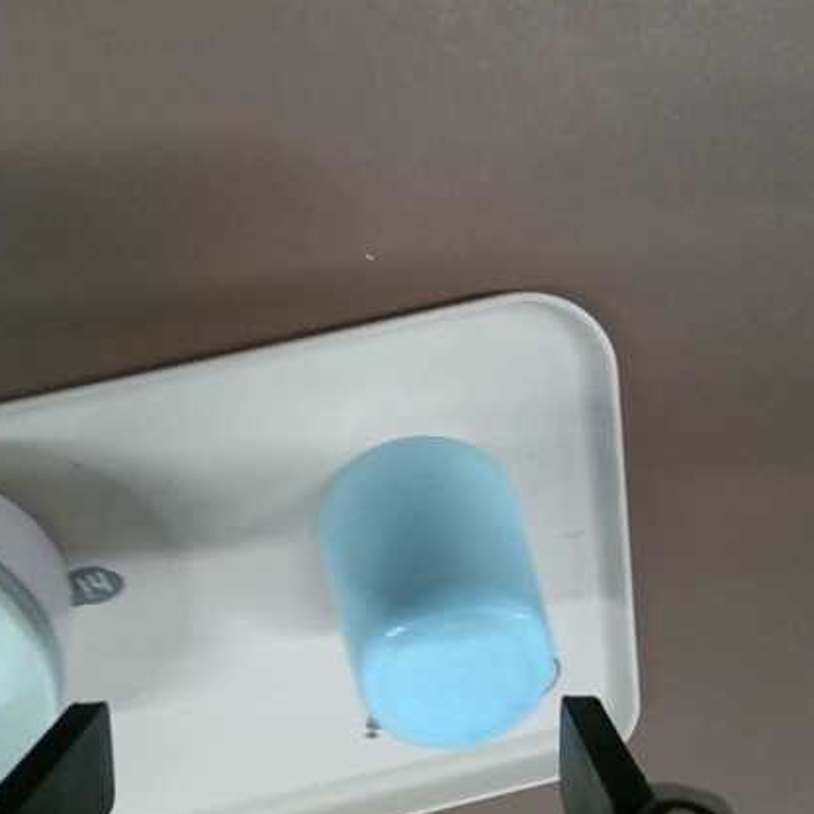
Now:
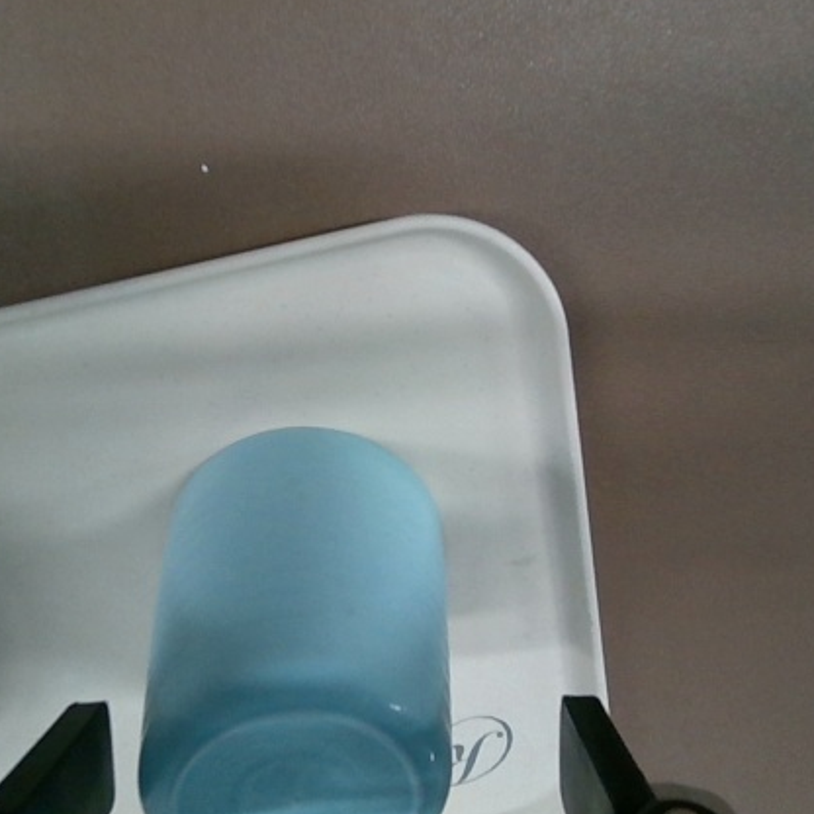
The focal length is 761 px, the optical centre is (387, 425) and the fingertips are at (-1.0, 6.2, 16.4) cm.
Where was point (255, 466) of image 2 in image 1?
[396, 465]
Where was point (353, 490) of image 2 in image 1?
[468, 480]
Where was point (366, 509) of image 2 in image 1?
[480, 494]
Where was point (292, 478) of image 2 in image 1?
[426, 472]
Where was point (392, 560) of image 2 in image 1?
[504, 527]
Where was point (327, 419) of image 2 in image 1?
[440, 430]
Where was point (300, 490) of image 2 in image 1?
[434, 480]
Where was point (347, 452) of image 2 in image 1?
[455, 454]
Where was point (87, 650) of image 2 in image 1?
[255, 601]
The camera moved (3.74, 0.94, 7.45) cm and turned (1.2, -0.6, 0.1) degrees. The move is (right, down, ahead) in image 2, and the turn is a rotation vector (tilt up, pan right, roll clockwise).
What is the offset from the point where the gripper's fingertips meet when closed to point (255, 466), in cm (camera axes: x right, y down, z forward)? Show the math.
Match in image 1: (396, 465)
Lens distortion: small
Without the rotation = (396, 465) rotated by (-1.2, 0.6, -0.1) degrees = (404, 481)
Shift in x = 404 - 255 = 149 px
Pixels from centre = 404 - 387 = 17 px
Depth = (focal length · move right - pixels from centre · move ahead) / shift = (761 · 3.74 - 17 · 7.45) / 149 = (2846.14 - 126.65) / 149 = 2719.49 / 149 = 18.3 cm
Right of the camera = (x - centre x) · depth / focal length = (255 - 387) · 18.3 / 761 = -3.2 cm
Down from the camera = (y - centre y) · depth / focal length = (466 - 425) · 18.3 / 761 = 1.0 cm
Offset = (right, down, depth) - fingertips = (-3.2, 1.0, 18.3) - (-1.0, 6.2, 16.4) = (-2.2, -5.2, 1.9) cm
Between the fingers? no
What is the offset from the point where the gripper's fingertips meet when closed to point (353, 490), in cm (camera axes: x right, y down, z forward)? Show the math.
Match in image 1: (468, 480)
Lens distortion: small
Without the rotation = (468, 480) rotated by (-1.2, 0.6, -0.1) degrees = (476, 496)
Shift in x = 476 - 353 = 123 px
Pixels from centre = 476 - 387 = 89 px
Depth = (focal length · move right - pixels from centre · move ahead) / shift = (761 · 3.74 - 89 · 7.45) / 123 = (2846.14 - 663.05) / 123 = 2183.09 / 123 = 17.7 cm
Right of the camera = (x - centre x) · depth / focal length = (353 - 387) · 17.7 / 761 = -0.8 cm
Down from the camera = (y - centre y) · depth / focal length = (490 - 425) · 17.7 / 761 = 1.5 cm
Offset = (right, down, depth) - fingertips = (-0.8, 1.5, 17.7) - (-1.0, 6.2, 16.4) = (0.2, -4.7, 1.3) cm
Between the fingers? no
